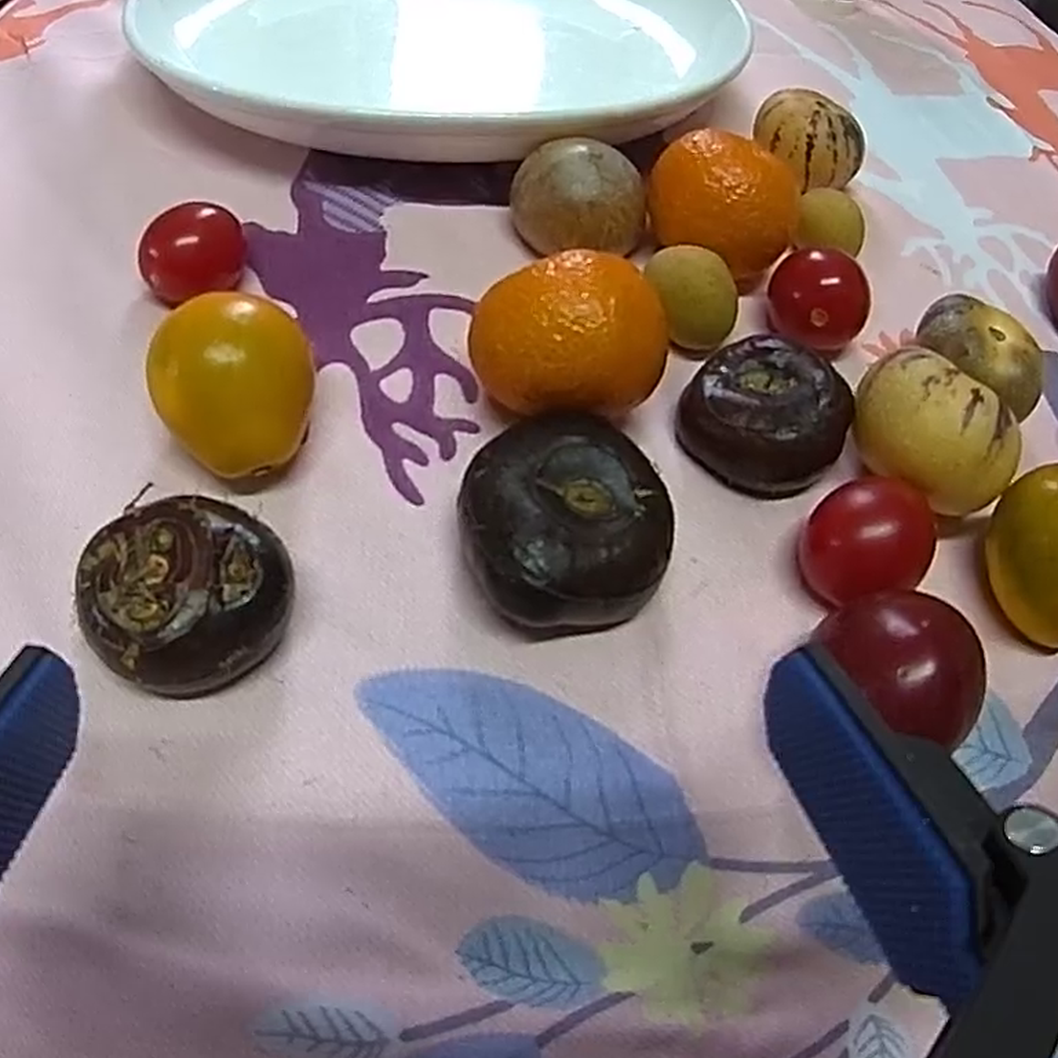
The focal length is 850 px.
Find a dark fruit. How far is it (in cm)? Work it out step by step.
Pixel: (559, 507)
Opposite edges: (460, 537), (671, 507)
Size in the image = √((671 - 460)² + (537 - 507)²) = 213 px
Physical size ≈ 4.4 cm
Depth = focal length · physical size / size in the image = 850 · 4.4 / 213 = 17.6 cm
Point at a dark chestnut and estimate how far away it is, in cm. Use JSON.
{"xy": [766, 413], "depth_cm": 18.3}
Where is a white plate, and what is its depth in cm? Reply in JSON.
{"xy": [415, 28], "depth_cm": 34.2}
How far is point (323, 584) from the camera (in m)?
0.17
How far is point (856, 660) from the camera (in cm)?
13.1
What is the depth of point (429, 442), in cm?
20.0
